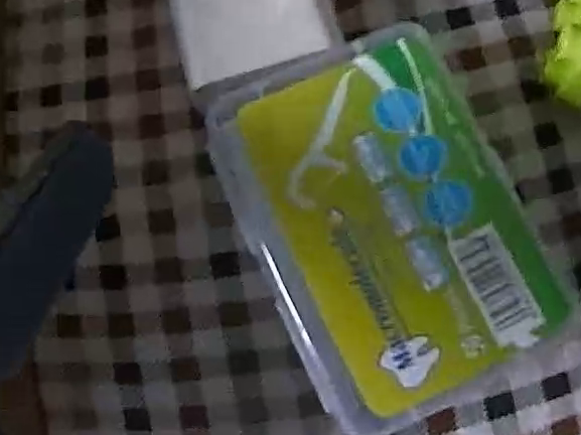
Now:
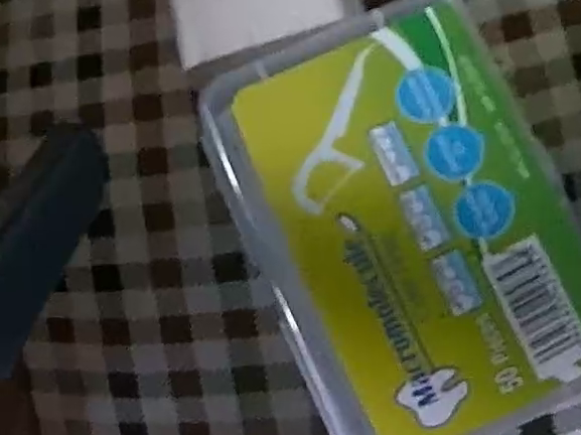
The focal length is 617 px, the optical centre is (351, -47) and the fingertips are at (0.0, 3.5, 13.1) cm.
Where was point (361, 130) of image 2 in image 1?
[345, 138]
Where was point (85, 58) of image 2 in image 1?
[92, 81]
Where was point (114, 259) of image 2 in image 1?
[120, 259]
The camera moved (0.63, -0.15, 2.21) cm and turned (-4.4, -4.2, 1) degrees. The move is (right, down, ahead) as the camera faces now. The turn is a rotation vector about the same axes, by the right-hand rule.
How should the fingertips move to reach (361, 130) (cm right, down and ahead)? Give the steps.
In image 1: (345, 138)
Lens distortion: small
With the camera's turn undone = (345, 138) rotated by (4.4, 4.2, -1) degrees = (393, 87)
Shift in y = 87 - 130 = -43 px
Pixels from centre = 87 - (-47) = 134 px
Depth = (focal length * move down - pixels from centre * move ahead) / shift = (617 * (-0.15) - 134 * 2.21) / (-43) = (-92.55 - 296.14) / (-43) = -388.69 / (-43) = 9.0 cm
Right of the camera = (x - centre x) * depth / focal length = (361 - 351) * 9.0 / 617 = 0.1 cm
Down from the camera = (y - centre y) * depth / focal length = (130 - (-47)) * 9.0 / 617 = 2.6 cm
Offset = (right, down, depth) - fingertips = (0.1, 2.6, 9.0) - (0.0, 3.5, 13.1) = (0.1, -0.9, -4.1) cm
Between the fingers? no
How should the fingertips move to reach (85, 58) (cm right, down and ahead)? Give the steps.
In image 1: (92, 81)
Lens distortion: large, but it has little effect on this depth
With the camera's turn undone = (92, 81) rotated by (4.4, 4.2, -1) degrees = (148, 33)
Shift in x = 148 - 85 = 63 px
Pixels from centre = 148 - 351 = -203 px
Depth = (focal length * move right - pixels from centre * move ahead) / shift = (617 * 0.63 - (-203) * 2.21) / 63 = (388.71 - (-448.63)) / 63 = 837.34 / 63 = 13.3 cm
Right of the camera ~ -6.2 cm
Down from the camera ~ 2.5 cm
Offset = (right, down, depth) - fingertips = (-6.2, 2.5, 13.3) - (0.0, 3.5, 13.1) = (-6.2, -1.0, 0.2) cm
Between the fingers? no
